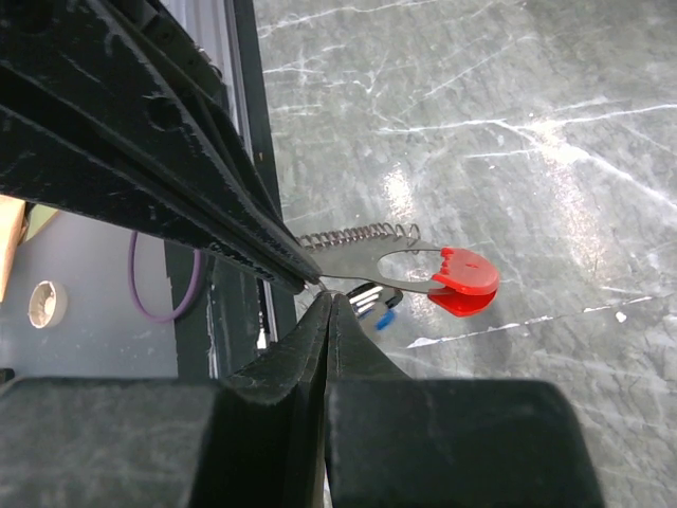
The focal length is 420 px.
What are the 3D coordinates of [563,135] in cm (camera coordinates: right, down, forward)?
(16.5, -8.8, 31.4)

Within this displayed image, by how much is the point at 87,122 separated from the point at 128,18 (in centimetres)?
4.1

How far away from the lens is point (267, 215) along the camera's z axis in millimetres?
156

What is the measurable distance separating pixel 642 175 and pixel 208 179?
0.982 ft

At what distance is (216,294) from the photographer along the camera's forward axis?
1.445 ft

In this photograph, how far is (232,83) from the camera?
493 millimetres

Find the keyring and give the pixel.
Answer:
(464, 282)

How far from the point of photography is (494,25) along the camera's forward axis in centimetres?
35.5

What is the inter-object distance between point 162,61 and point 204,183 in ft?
0.119

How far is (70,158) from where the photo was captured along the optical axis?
0.313ft

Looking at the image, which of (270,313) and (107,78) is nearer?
(107,78)

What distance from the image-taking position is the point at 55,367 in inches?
21.61

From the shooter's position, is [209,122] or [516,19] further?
[516,19]

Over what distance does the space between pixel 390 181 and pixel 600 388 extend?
0.225 m

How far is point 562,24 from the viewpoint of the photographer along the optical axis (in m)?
0.329

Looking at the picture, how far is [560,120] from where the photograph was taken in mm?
317

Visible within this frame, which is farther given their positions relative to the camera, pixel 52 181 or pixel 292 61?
pixel 292 61

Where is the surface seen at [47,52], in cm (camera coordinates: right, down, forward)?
(-5.8, -3.9, 8.0)
